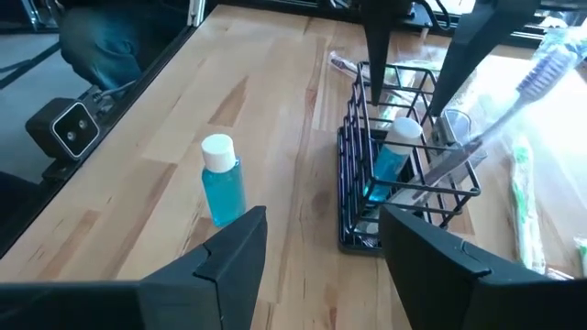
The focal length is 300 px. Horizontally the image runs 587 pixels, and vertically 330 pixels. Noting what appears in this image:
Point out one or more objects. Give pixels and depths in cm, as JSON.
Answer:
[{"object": "wrapped purple toothbrush", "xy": [545, 75], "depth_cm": 16.7}]

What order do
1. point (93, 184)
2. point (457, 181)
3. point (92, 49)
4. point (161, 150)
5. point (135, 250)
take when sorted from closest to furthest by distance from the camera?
point (457, 181) < point (135, 250) < point (93, 184) < point (161, 150) < point (92, 49)

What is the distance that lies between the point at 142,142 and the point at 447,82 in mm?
305

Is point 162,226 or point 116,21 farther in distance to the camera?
point 116,21

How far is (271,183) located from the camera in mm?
306

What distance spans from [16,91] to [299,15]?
5.910 ft

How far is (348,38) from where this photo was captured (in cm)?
53.8

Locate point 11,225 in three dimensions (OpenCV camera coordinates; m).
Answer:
(-0.248, 0.052, 0.252)

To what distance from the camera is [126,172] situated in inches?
11.82

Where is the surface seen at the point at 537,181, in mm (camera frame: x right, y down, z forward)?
(276, 20, 340)

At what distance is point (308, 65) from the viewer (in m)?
0.463

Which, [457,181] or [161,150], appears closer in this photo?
[457,181]

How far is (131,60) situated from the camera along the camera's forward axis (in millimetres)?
985

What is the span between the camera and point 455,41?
0.202 m

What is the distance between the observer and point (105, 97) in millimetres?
341

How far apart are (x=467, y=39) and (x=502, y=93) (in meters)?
0.348

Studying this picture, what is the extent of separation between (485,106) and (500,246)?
0.777 feet

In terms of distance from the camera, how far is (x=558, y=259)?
0.275m
